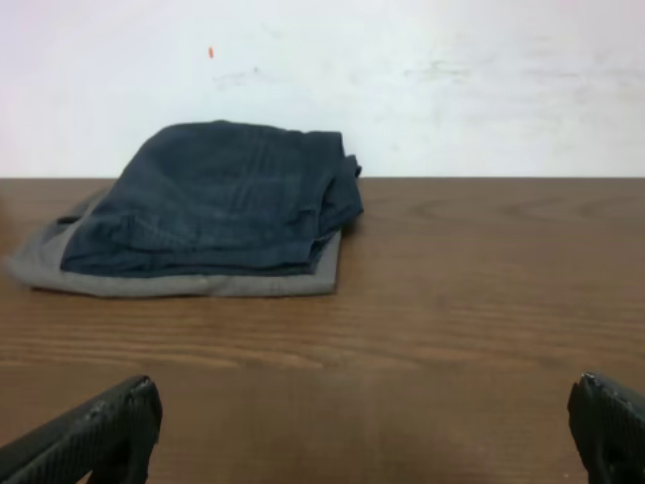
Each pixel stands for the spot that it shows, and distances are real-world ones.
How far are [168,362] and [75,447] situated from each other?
0.282 metres

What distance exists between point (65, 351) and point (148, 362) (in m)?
0.070

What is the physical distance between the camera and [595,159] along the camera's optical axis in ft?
1.856

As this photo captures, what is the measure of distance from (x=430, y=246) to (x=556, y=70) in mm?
287

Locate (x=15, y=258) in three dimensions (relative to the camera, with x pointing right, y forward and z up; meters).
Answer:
(-0.270, 0.412, -0.015)

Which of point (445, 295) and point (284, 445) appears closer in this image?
point (284, 445)

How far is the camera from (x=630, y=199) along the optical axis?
0.516 m

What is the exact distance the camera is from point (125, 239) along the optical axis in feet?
1.296

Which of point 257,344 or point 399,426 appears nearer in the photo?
point 399,426

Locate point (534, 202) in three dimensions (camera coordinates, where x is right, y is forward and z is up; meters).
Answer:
(0.267, 0.526, 0.050)

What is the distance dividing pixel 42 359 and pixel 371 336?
250mm

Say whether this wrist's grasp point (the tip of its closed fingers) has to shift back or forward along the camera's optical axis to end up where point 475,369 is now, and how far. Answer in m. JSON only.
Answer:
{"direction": "forward", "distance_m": 0.212}

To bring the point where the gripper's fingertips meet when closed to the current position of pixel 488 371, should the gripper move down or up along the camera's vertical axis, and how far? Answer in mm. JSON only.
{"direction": "down", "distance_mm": 60}

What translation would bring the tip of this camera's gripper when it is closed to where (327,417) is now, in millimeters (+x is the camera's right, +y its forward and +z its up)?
(-5, 189, -80)

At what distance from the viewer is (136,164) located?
18.67 inches

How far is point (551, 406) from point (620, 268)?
204 millimetres

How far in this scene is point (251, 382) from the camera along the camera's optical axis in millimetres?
315

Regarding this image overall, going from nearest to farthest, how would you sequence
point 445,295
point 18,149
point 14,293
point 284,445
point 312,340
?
point 284,445 < point 312,340 < point 445,295 < point 14,293 < point 18,149

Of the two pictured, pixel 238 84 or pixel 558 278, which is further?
pixel 238 84

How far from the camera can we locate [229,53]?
541 mm

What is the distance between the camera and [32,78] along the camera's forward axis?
0.585 metres

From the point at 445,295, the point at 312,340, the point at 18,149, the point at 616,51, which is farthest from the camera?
the point at 18,149

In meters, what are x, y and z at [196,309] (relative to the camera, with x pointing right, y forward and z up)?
(-0.107, 0.388, -0.059)

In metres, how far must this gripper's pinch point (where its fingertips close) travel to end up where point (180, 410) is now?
0.242

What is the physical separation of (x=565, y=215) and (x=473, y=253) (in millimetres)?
150

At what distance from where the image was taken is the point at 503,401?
0.924 feet

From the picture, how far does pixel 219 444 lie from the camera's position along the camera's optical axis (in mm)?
275
